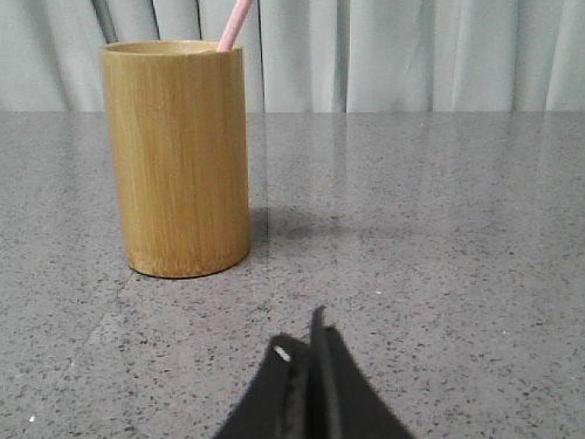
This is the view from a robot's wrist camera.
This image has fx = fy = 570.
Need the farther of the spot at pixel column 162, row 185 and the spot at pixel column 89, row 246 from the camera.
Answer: The spot at pixel column 89, row 246
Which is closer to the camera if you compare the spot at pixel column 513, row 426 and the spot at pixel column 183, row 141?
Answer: The spot at pixel column 513, row 426
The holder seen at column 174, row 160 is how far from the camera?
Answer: 31.8 cm
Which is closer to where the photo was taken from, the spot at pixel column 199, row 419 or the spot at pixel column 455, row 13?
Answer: The spot at pixel column 199, row 419
